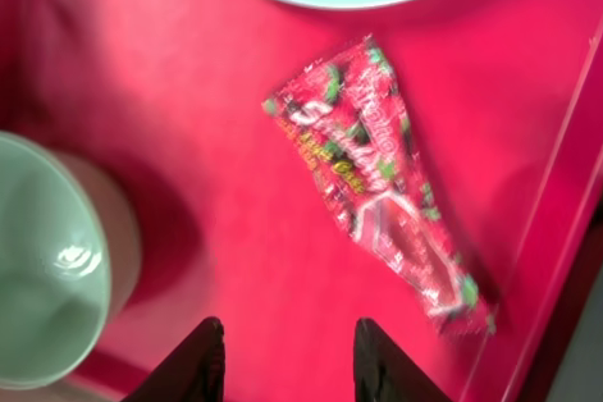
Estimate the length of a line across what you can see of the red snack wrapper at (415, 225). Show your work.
Real size ~ 14.2 cm
Edges: (313, 64), (482, 330)
Size in the image = sqrt((482 - 313)**2 + (330 - 64)**2) = 315 px
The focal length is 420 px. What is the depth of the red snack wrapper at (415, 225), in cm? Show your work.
Distance = focal length * real size / size in the image = 420 * 14.2 / 315 = 18.9 cm
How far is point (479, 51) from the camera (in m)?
0.178
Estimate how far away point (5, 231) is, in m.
0.231
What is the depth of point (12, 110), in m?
0.229
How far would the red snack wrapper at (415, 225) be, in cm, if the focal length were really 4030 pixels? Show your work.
Distance = focal length * real size / size in the image = 4030 * 14.2 / 315 = 181.7 cm
